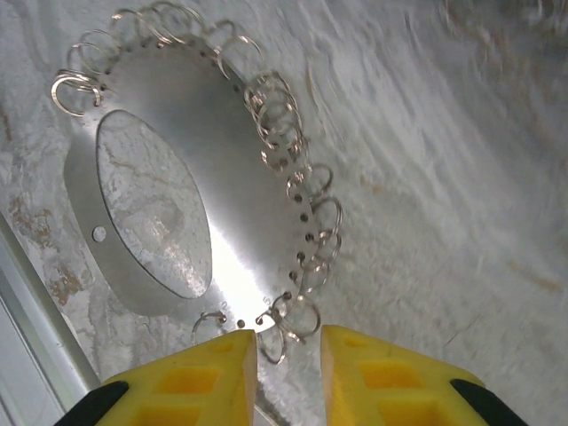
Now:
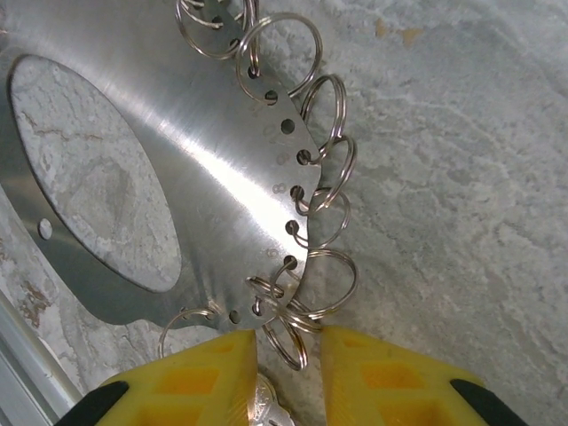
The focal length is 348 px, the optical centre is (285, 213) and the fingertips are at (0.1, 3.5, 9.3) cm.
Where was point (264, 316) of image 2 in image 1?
[263, 324]
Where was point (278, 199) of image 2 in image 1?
[288, 257]
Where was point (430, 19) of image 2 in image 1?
[388, 185]
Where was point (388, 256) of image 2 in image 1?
[340, 303]
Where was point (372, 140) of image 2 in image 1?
[345, 237]
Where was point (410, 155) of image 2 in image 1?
[364, 251]
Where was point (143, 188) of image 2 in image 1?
[191, 225]
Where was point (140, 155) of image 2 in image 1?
[195, 203]
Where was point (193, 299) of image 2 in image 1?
[211, 307]
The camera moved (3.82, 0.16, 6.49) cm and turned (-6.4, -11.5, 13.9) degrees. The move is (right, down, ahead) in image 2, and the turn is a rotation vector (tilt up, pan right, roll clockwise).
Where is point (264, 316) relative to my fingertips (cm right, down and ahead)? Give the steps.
In image 1: (263, 324)
Lens distortion: small
With the camera's turn undone = (263, 324) rotated by (6.4, 11.5, -13.9) degrees = (355, 278)
Disparity in x = 355 - 264 = 91 px
Pixels from centre = 355 - 285 = 70 px
Depth = (focal length · move right - pixels from centre · move ahead) / disparity = (348 · 3.82 - 70 · 6.49) / 91 = (1329.36 - 454.3) / 91 = 875.06 / 91 = 9.6 cm
Right of the camera = (x - centre x) · depth / focal length = (264 - 285) · 9.6 / 348 = -0.6 cm
Down from the camera = (y - centre y) · depth / focal length = (316 - 213) · 9.6 / 348 = 2.8 cm
Offset = (right, down, depth) - fingertips = (-0.6, 2.8, 9.6) - (0.1, 3.5, 9.3) = (-0.7, -0.7, 0.3) cm
Between the fingers? maybe
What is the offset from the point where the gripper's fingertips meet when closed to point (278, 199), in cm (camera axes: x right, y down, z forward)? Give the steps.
In image 1: (288, 257)
Lens distortion: small
With the camera's turn undone = (288, 257) rotated by (6.4, 11.5, -13.9) degrees = (364, 208)
Disparity in x = 364 - 278 = 86 px
Pixels from centre = 364 - 285 = 79 px
Depth = (focal length · move right - pixels from centre · move ahead) / disparity = (348 · 3.82 - 79 · 6.49) / 86 = (1329.36 - 512.71) / 86 = 816.65 / 86 = 9.5 cm
Right of the camera = (x - centre x) · depth / focal length = (278 - 285) · 9.5 / 348 = -0.2 cm
Down from the camera = (y - centre y) · depth / focal length = (199 - 213) · 9.5 / 348 = -0.4 cm
Offset = (right, down, depth) - fingertips = (-0.2, -0.4, 9.5) - (0.1, 3.5, 9.3) = (-0.3, -3.9, 0.2) cm
Between the fingers? no
